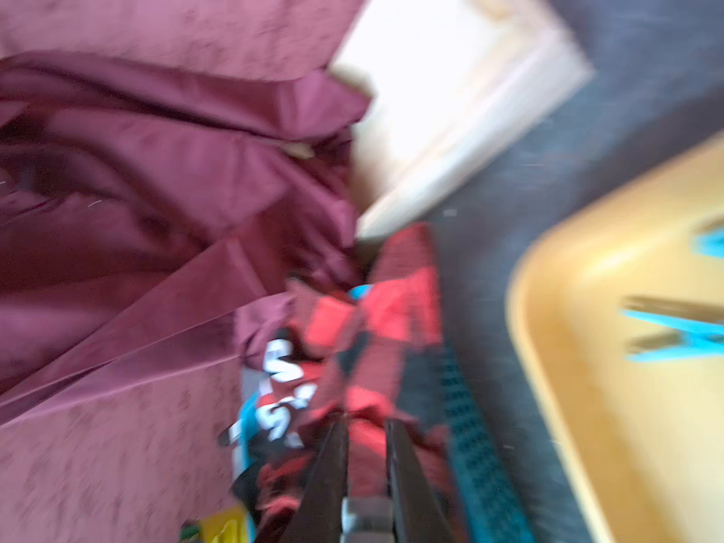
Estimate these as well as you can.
Q1. depth from camera for the yellow tray @ (x=593, y=423)
A1. roughly 185mm

Q2. Is it the case that the point at (x=645, y=266) lies farther from the camera than the point at (x=197, y=126)?
A2. no

Q3. I'm trying to tell which is farther from the camera, the point at (x=116, y=186) or the point at (x=471, y=428).
A3. the point at (x=116, y=186)

Q4. What's the straight distance from the yellow tray @ (x=593, y=423) over to the point at (x=535, y=404)?
A4. roughly 54mm

Q5. I'd like to know the distance between the point at (x=116, y=186) and the point at (x=197, y=126).
A5. roughly 129mm

Q6. For this image, is the camera closer to the point at (x=176, y=348) or not, when compared with the point at (x=603, y=362)?
A6. no

Q7. What's the depth of the point at (x=535, y=404) in this frame?
A7. roughly 238mm

